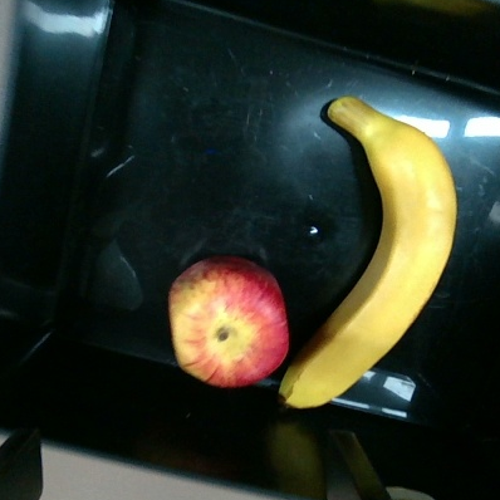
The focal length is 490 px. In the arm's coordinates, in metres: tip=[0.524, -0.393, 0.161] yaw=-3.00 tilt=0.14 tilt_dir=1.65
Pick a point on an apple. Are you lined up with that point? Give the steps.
Apple: at (226, 322)
Spot straight below the gripper: (197, 348)
Gap right in the picture ~ 0.016 m
Gap up in the picture ~ 0.015 m
Picture right, in the arm's axes = (cos(yaw), sin(yaw)) = (cos(-3.00), sin(-3.00)) = (-0.990, -0.141)
Picture up, in the arm's axes = (-sin(yaw), cos(yaw)) = (0.141, -0.990)
Move = gap right * picture right + gap up * picture up = 0.016 * (-0.990, -0.141) + 0.015 * (0.141, -0.990) = (-0.014, -0.017) m
New position = tip + move = (0.524, -0.393) + (-0.014, -0.017) = (0.510, -0.410) m
Distance to move = sqrt((-0.014)**2 + (-0.017)**2) = 0.022 m
Lined up (within 0.02 m)? 0.022 >= 0.02, so no
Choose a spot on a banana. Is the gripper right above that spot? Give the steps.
Banana: at (393, 261)
Spot straight below the gripper: (197, 348)
Gap right in the picture ~ 0.113 m
Gap up in the picture ~ 0.039 m
Picture right, in the arm's axes = (cos(yaw), sin(yaw)) = (cos(-3.00), sin(-3.00)) = (-0.990, -0.141)
Picture up, in the arm's axes = (-sin(yaw), cos(yaw)) = (0.141, -0.990)
Move = gap right * picture right + gap up * picture up = 0.113 * (-0.990, -0.141) + 0.039 * (0.141, -0.990) = (-0.106, -0.055) m
New position = tip + move = (0.524, -0.393) + (-0.106, -0.055) = (0.418, -0.448) m
Distance to move = sqrt((-0.106)**2 + (-0.055)**2) = 0.119 m
Lined up (within 0.02 m)? 0.119 >= 0.02, so no
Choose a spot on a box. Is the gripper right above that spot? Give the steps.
Box: at (37, 217)
Spot straight below the gripper: (197, 348)
Gap right in the picture ~ -0.084 m
Gap up in the picture ~ 0.070 m
Picture right, in the arm's axes = (cos(yaw), sin(yaw)) = (cos(-3.00), sin(-3.00)) = (-0.990, -0.141)
Picture up, in the arm's axes = (-sin(yaw), cos(yaw)) = (0.141, -0.990)
Move = gap right * picture right + gap up * picture up = -0.084 * (-0.990, -0.141) + 0.070 * (0.141, -0.990) = (0.093, -0.057) m
New position = tip + move = (0.524, -0.393) + (0.093, -0.057) = (0.617, -0.450) m
Distance to move = sqrt(0.093**2 + (-0.057)**2) = 0.109 m
Lined up (within 0.02 m)? 0.109 >= 0.02, so no
